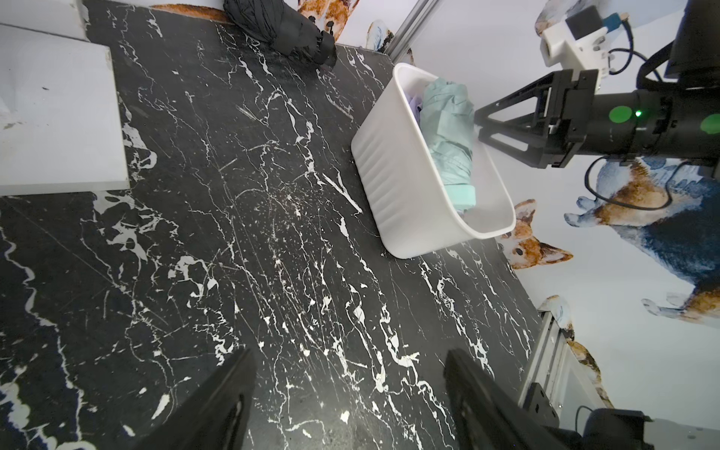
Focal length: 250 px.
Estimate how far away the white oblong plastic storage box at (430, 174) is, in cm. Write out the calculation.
Actual span ≈ 21.6 cm
Edge pixels: (394, 68), (454, 244)
Span in pixels = √((454 - 394)² + (244 - 68)²) = 186 px
Depth = focal length × actual span / span in pixels = 250 × 21.6 / 186 = 29.0 cm
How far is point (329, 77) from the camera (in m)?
0.47
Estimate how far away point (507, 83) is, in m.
0.53
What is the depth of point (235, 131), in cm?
31.7
